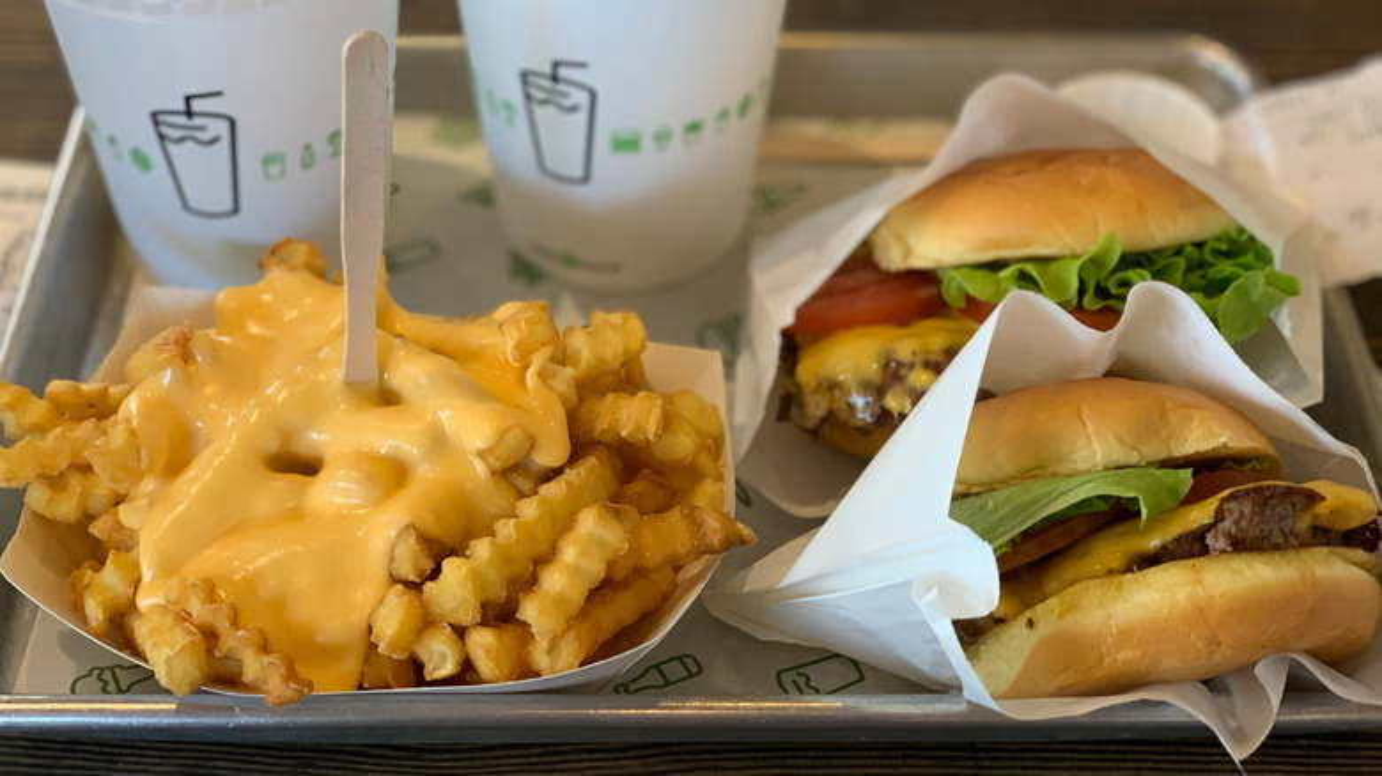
**Question:** Distance between the point at [608, 39] and the burger with lettuce seen at [1001, 256] please
Answer in inches. Answer in a sentence.
**Answer:** The distance separating the point at [608, 39] and the burger with lettuce seen at [1001, 256] is roughly 4.4 inches.

**Question:** Could you estimate how far the bottom bun seen at [1182, 622] is from the camera? Answer in inches. Answer in a sentence.
**Answer:** The camera sees the bottom bun seen at [1182, 622] at a depth of 15.3 inches.

**Question:** Estimate the distance between the camera and the top bun seen at [1046, 209]. Answer in inches. Answer in a sentence.
**Answer:** Along the camera's viewing axis, the top bun seen at [1046, 209] is 18.2 inches out.

**Question:** Depth of the burger with lettuce seen at [1001, 256] from the viewer? Answer in inches. Answer in a sentence.
**Answer:** The burger with lettuce seen at [1001, 256] sits 18.0 inches from the camera.

**Question:** distance from camera to the point at [137, 585]? Answer in inches. Answer in a sentence.
**Answer:** Judging by eye, the point at [137, 585] is 15.0 inches from the camera.

**Question:** Depth estimate for the point at [59, 238], please. Answer in inches. Answer in a sentence.
**Answer:** The z-distance from the camera to the point at [59, 238] is 19.5 inches.

**Question:** Let me know the depth of the point at [1336, 633]. Answer in inches. Answer in a sentence.
**Answer:** The z-distance from the camera to the point at [1336, 633] is 15.7 inches.

